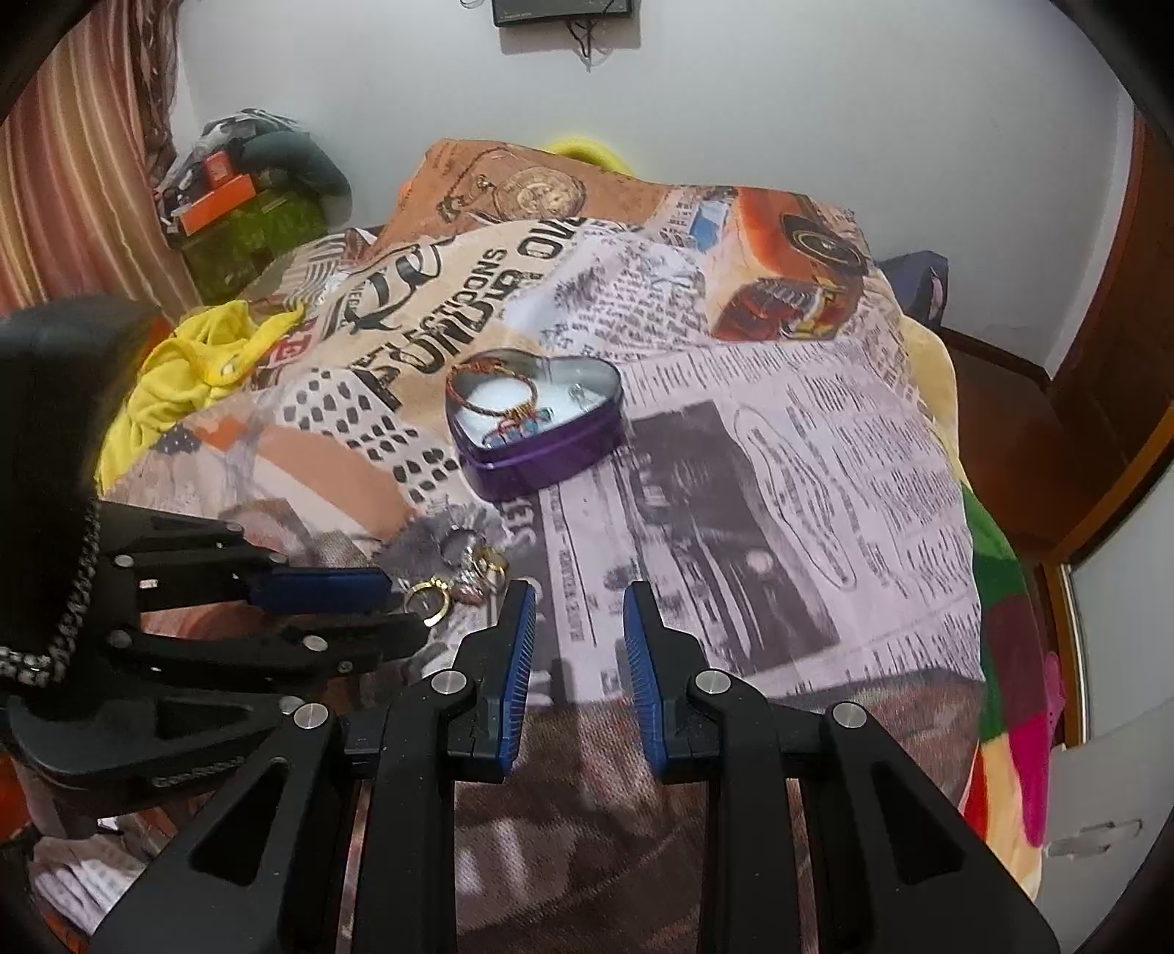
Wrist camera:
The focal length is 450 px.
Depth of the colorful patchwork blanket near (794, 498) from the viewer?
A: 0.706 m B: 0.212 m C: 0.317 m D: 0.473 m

B

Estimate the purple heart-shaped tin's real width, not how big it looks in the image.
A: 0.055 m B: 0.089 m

B

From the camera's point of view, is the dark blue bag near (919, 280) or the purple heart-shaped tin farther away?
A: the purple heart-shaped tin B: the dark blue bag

B

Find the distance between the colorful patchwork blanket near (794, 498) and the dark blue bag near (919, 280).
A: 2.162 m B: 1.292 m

B

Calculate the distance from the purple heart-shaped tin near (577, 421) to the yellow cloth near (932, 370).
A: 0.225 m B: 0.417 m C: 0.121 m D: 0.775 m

B

